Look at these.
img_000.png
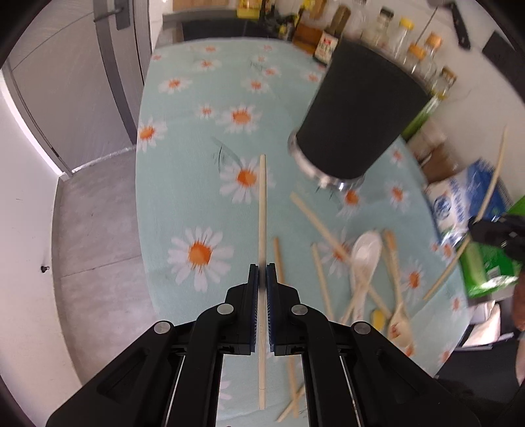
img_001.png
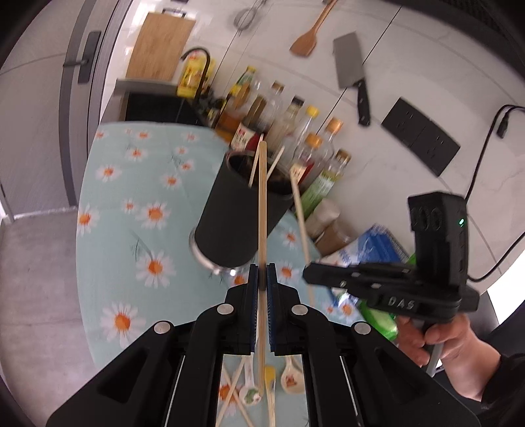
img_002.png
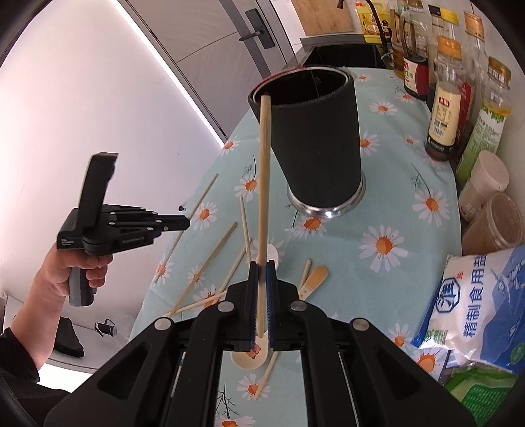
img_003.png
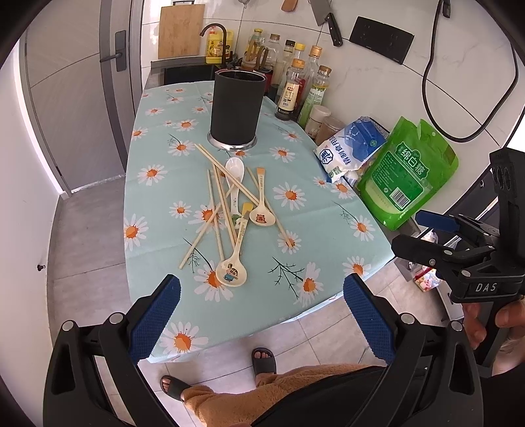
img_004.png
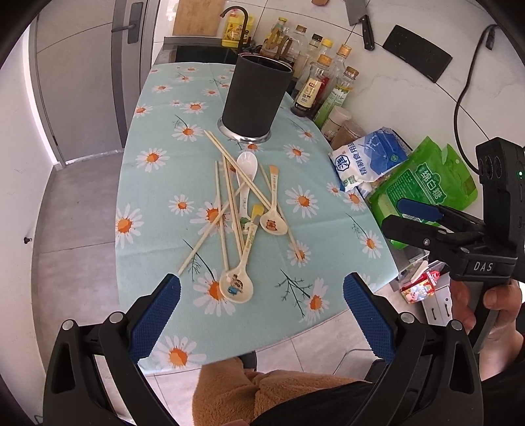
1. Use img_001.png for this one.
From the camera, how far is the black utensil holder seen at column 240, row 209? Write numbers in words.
twenty-three centimetres
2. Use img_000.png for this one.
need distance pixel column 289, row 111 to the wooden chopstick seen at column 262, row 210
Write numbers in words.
twenty-two centimetres
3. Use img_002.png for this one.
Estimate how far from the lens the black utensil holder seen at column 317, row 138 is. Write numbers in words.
sixteen centimetres
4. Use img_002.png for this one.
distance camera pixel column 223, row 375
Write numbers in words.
twenty centimetres
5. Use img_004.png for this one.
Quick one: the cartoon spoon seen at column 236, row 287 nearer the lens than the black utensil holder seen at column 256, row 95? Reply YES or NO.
YES
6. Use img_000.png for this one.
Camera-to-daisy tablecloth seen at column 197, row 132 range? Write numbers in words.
twenty-four centimetres
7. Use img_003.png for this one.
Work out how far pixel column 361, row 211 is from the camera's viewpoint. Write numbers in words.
forty centimetres
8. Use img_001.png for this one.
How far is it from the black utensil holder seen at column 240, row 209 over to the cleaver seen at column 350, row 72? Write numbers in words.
forty-six centimetres
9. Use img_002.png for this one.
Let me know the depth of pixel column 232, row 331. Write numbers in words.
seven centimetres
